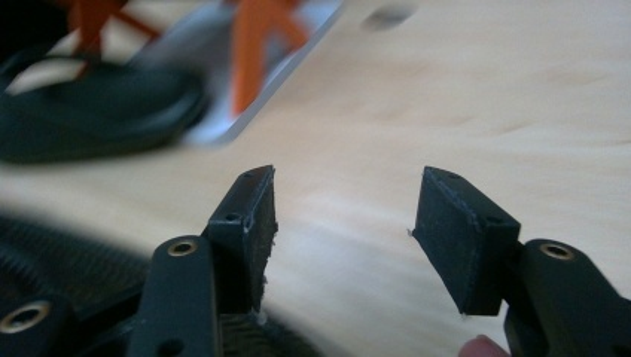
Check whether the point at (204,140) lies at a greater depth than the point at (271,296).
yes
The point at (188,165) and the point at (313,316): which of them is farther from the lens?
point at (188,165)
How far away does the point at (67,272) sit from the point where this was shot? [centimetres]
21.8
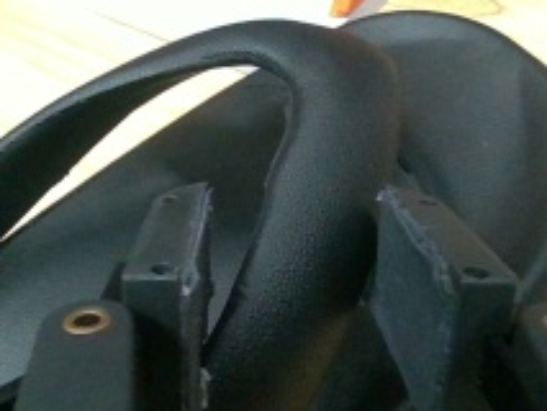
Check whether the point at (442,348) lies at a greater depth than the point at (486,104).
no
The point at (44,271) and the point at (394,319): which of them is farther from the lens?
point at (44,271)
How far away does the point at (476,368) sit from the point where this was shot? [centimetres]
7.4
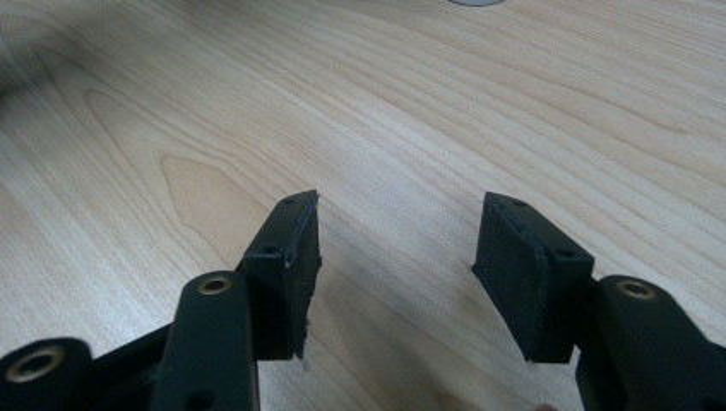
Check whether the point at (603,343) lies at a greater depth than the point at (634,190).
no
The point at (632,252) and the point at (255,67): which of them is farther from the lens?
point at (255,67)
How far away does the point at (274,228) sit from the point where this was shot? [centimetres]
7.8
